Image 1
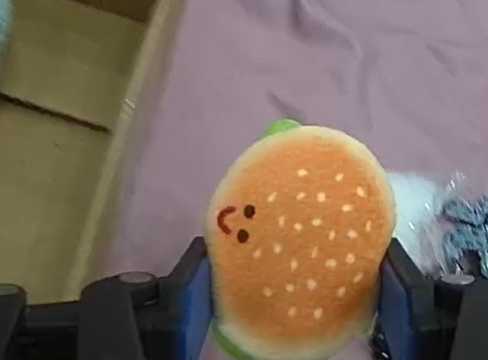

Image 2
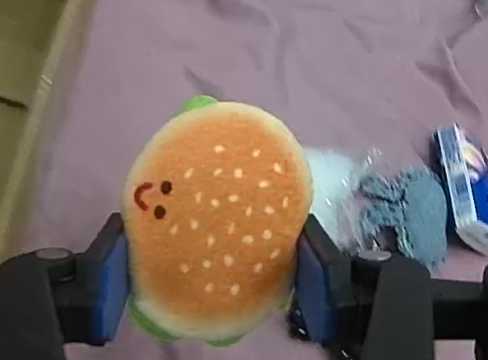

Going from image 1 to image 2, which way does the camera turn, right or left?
right
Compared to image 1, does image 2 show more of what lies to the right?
yes
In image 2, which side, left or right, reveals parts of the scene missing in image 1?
right
